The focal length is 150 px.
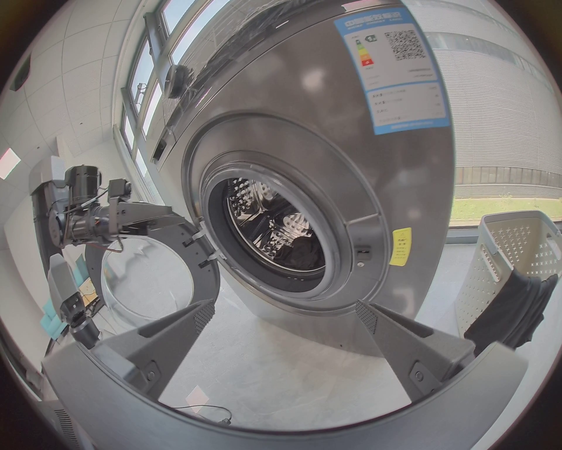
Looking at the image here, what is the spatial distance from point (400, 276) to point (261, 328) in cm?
64.7

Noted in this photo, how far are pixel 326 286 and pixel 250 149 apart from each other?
0.25 m

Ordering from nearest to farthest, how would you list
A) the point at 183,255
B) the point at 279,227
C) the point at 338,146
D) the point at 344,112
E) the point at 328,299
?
the point at 344,112, the point at 338,146, the point at 328,299, the point at 183,255, the point at 279,227

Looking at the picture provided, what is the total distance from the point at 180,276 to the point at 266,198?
42.8 cm

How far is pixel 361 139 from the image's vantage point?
4.48 inches

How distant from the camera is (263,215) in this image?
2.056 feet

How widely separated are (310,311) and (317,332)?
0.437 ft

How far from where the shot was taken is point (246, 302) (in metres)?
0.59

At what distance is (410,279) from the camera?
157 millimetres

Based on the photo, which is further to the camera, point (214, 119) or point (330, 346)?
point (330, 346)

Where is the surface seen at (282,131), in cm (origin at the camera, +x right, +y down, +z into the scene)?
(0.1, -10.0, 14.7)

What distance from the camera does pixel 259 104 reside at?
137mm

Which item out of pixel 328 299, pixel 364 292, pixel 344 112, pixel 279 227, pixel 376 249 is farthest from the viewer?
pixel 279 227

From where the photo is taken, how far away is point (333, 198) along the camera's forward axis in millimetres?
168

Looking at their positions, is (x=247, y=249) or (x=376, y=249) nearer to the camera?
(x=376, y=249)

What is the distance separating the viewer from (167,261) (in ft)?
1.13

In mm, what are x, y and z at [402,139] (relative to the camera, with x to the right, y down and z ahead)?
(101, -70, 95)

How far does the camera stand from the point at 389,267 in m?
0.17

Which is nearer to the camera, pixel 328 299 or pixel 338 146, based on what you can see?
pixel 338 146

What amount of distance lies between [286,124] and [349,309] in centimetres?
32.5

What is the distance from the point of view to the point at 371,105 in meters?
0.09

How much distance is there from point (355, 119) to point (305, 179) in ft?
0.28

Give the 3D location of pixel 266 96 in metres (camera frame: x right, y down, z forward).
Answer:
(-0.015, -0.133, 0.129)
